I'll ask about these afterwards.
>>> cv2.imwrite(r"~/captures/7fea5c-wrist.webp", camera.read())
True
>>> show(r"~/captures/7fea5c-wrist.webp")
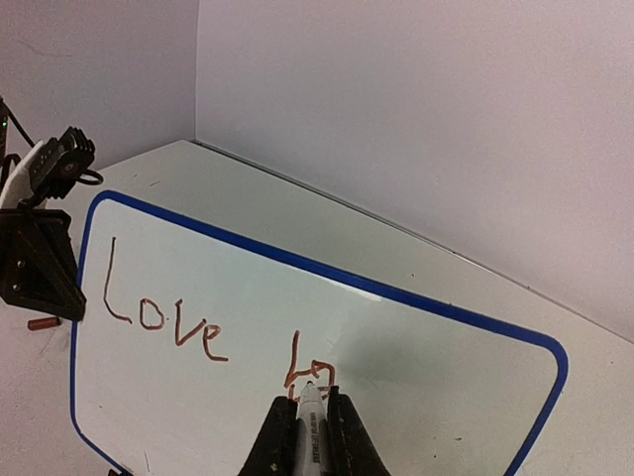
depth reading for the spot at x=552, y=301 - 50.5 centimetres
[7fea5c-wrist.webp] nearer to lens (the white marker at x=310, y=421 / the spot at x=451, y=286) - the white marker at x=310, y=421
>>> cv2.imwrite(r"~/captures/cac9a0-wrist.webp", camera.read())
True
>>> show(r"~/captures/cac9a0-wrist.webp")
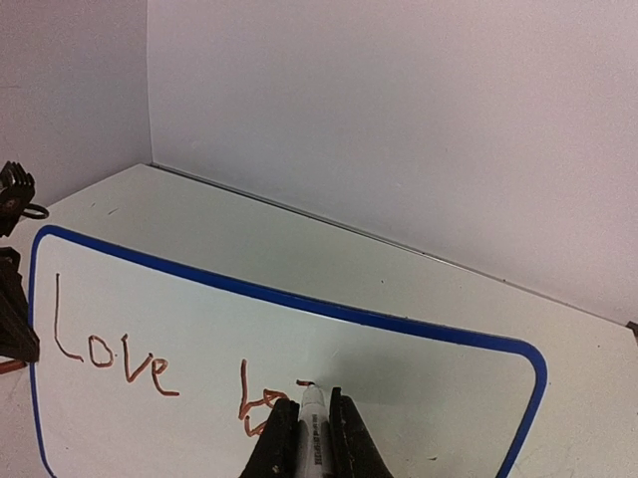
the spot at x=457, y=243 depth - 55.8 centimetres
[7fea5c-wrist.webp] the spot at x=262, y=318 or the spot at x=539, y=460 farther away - the spot at x=539, y=460
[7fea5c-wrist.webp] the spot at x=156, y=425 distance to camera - 18.4 centimetres
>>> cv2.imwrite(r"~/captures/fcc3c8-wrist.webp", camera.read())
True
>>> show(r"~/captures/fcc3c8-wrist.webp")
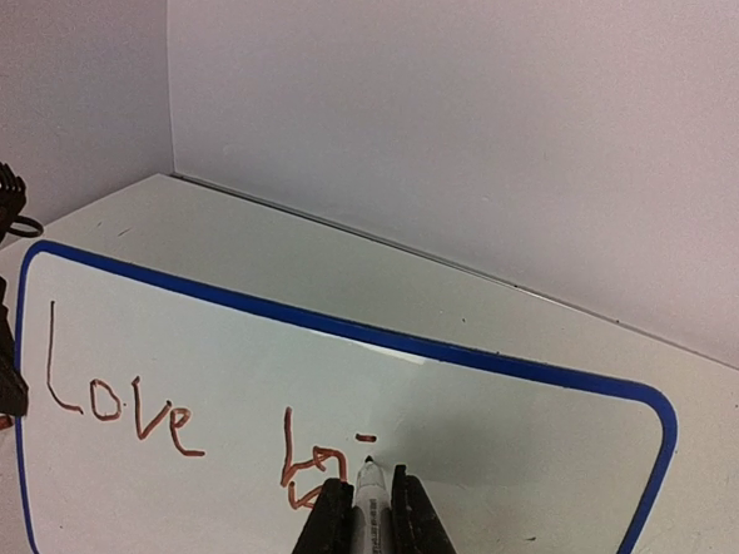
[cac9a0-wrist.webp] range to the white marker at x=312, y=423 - 7.9 centimetres
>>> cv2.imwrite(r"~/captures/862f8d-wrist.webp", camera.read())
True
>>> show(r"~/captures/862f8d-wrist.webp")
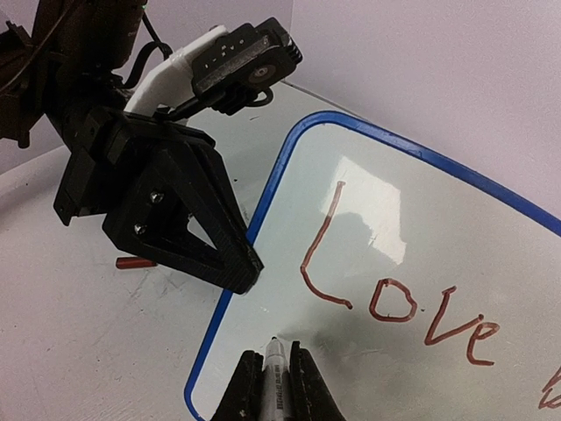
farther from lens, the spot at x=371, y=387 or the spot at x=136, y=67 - the spot at x=136, y=67
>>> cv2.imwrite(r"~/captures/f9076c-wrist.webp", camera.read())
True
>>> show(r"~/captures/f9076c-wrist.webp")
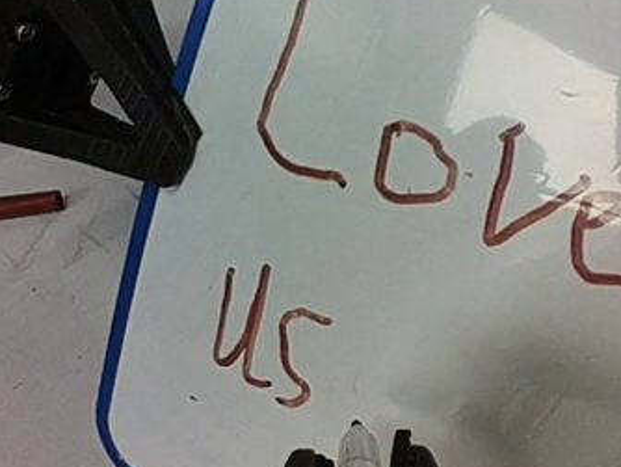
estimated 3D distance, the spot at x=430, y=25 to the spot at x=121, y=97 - 8.8 centimetres
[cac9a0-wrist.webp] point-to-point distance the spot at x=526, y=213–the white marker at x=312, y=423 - 53.0 centimetres
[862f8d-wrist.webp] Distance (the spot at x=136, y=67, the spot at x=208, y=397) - 21.3 centimetres
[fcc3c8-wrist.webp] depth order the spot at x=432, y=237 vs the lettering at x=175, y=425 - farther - the spot at x=432, y=237
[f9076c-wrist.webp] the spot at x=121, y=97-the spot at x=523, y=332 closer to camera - the spot at x=523, y=332
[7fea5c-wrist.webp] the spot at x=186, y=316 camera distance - 17.5 centimetres
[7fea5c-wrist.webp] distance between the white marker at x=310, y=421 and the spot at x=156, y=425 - 16.4 centimetres
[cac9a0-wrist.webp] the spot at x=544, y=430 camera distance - 27.6 centimetres
